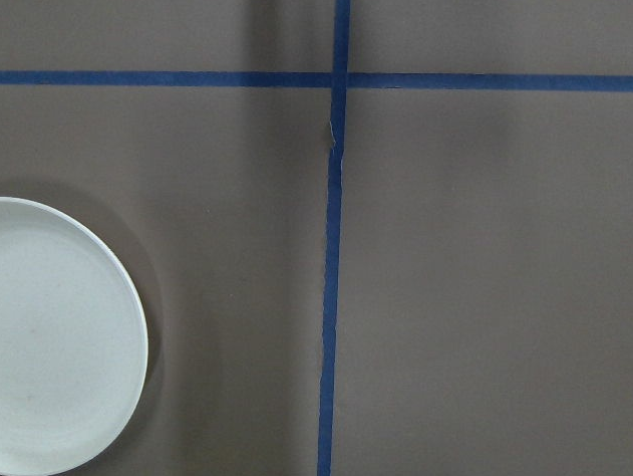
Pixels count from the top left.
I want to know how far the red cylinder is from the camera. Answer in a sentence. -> I can't tell, because I don't see any red cylinder.
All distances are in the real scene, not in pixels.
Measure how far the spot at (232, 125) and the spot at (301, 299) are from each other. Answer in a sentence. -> I get 0.132 m.
